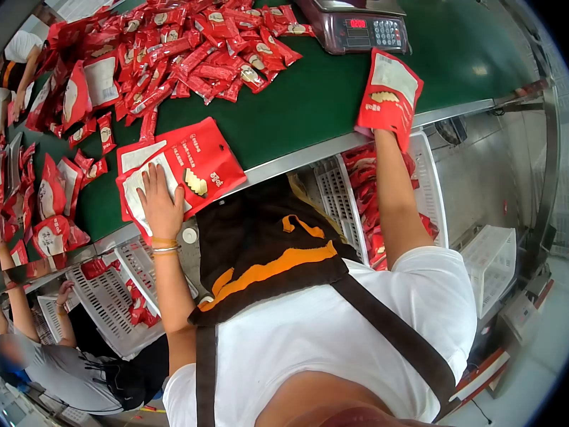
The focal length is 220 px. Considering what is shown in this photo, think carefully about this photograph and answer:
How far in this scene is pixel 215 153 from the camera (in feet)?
1.36

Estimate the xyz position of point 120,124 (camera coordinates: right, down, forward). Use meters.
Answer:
(-0.458, -0.257, 0.452)

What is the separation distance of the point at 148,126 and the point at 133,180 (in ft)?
0.47

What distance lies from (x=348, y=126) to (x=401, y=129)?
0.14 metres

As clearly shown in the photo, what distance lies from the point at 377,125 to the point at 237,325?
0.49 m

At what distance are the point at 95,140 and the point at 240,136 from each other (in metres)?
0.47

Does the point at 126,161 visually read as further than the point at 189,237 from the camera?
No

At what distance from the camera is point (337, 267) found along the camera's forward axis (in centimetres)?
24.6

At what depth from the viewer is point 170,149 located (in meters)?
0.42

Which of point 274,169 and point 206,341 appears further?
point 274,169

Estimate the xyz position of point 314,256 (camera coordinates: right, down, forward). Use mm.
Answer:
(39, 55, 277)

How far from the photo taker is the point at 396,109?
434 mm

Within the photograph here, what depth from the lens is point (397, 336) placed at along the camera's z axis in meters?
0.16

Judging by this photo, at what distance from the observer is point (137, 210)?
0.43 m

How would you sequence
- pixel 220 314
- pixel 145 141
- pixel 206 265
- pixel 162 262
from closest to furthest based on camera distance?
pixel 220 314 < pixel 162 262 < pixel 145 141 < pixel 206 265

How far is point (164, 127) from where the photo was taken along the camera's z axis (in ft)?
1.55

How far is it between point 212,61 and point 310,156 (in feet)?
1.13

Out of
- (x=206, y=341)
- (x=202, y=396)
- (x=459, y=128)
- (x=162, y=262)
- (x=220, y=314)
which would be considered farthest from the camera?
(x=459, y=128)

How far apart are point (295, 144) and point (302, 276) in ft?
1.13

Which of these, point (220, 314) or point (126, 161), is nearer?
point (220, 314)

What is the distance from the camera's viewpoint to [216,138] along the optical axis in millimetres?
420

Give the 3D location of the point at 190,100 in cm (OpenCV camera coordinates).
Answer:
(-23.3, -28.7, 46.3)

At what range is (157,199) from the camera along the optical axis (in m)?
0.40
